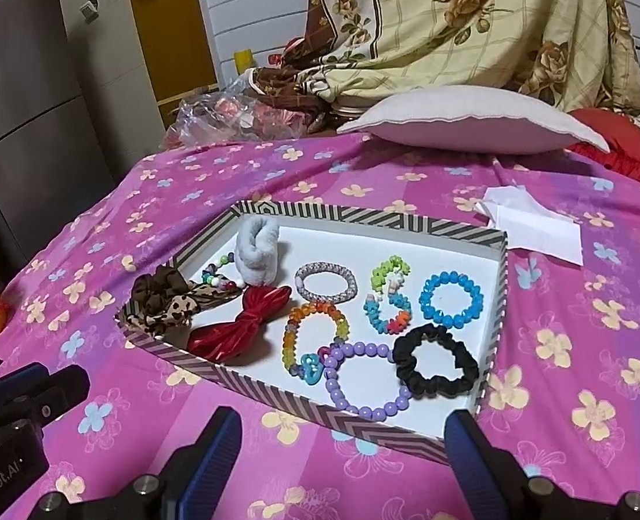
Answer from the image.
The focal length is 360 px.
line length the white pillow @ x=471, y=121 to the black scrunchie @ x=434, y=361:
38.5 cm.
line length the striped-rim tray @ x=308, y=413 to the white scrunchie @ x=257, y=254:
15.9 cm.
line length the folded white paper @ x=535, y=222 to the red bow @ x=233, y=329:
33.6 cm.
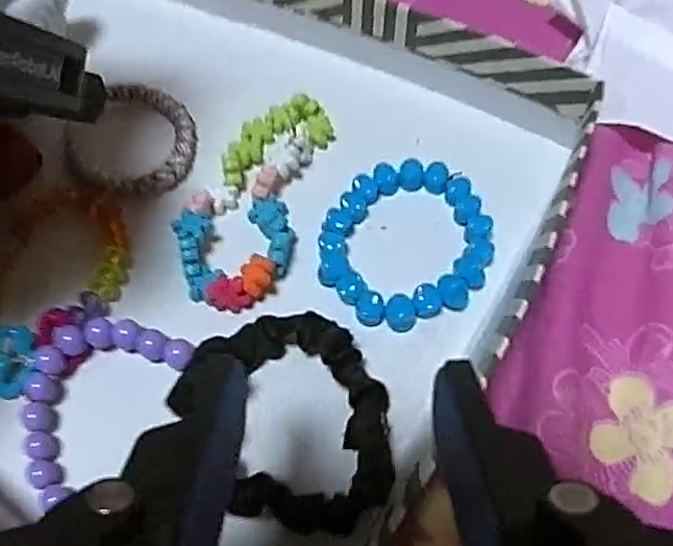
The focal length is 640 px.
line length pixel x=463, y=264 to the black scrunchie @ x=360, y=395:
5.6 cm.
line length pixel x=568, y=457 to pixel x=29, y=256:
19.1 cm.
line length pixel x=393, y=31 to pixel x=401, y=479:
17.1 cm.
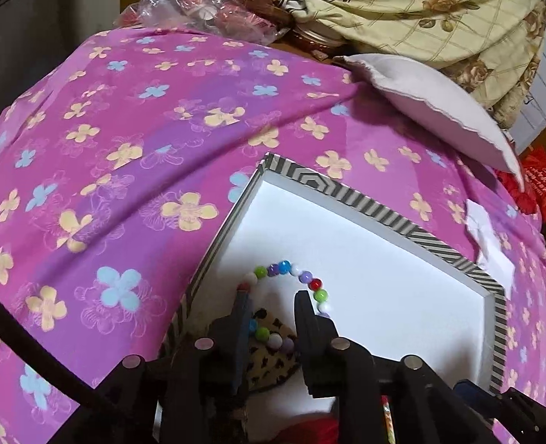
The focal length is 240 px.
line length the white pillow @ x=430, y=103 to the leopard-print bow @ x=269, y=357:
35.5 cm.
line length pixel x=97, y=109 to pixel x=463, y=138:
56.0 cm.
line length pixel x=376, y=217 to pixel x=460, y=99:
31.5 cm.
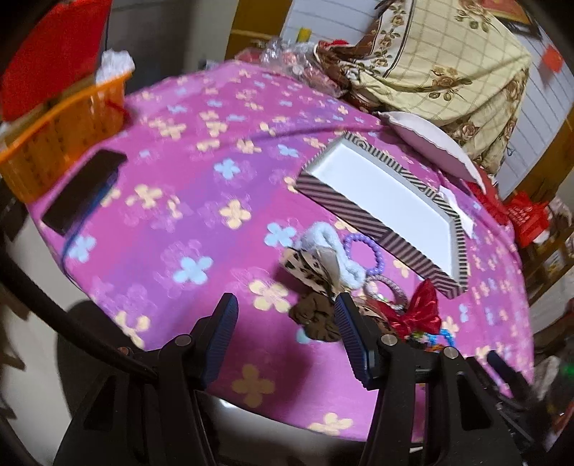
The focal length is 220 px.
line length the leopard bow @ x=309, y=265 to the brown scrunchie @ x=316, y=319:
6.0 cm.
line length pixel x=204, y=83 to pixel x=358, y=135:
45.9 cm.
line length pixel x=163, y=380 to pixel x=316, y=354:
17.6 cm.
